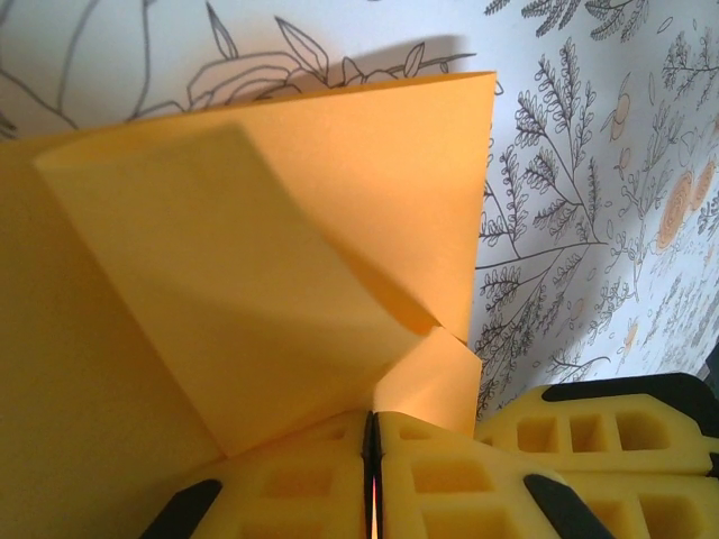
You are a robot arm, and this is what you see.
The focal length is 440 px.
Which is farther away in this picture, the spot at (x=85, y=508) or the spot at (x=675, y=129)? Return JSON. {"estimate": "spot at (x=675, y=129)"}
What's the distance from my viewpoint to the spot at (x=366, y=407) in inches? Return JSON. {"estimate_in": 3.5}
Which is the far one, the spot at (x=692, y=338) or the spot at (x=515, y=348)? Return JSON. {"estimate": "spot at (x=692, y=338)"}
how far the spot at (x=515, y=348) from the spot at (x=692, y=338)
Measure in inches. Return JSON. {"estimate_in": 13.7}
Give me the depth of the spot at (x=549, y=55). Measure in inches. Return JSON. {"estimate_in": 3.8}
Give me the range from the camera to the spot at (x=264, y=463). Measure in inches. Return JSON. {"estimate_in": 2.7}
